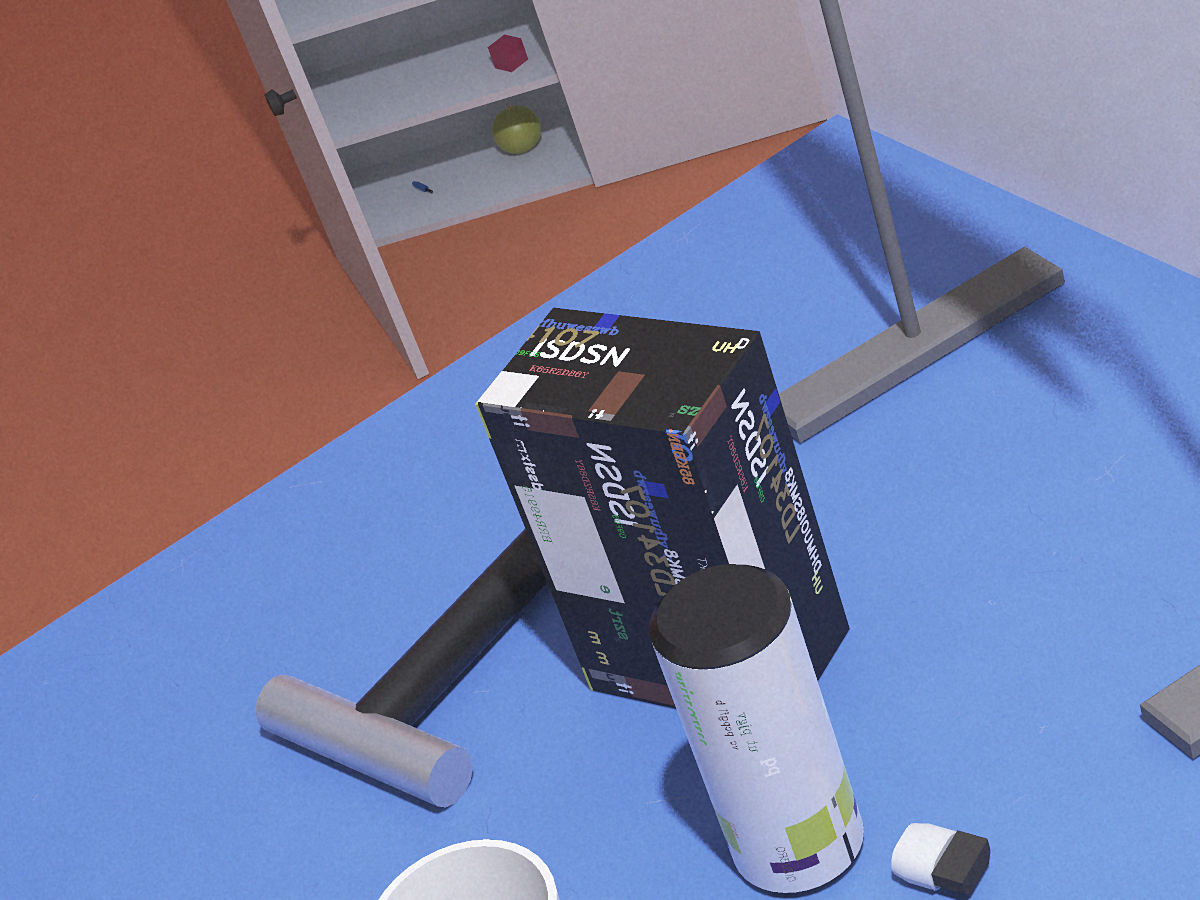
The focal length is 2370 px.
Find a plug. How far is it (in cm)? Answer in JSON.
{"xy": [940, 858], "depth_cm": 89.8}
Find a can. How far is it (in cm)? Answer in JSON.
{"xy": [758, 726], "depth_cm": 86.1}
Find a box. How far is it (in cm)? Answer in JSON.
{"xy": [653, 481], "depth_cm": 92.0}
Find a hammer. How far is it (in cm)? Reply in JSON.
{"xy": [409, 690], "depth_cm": 104.5}
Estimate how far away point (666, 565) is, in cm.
95.2
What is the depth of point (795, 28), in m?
2.701
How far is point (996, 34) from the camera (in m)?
1.172
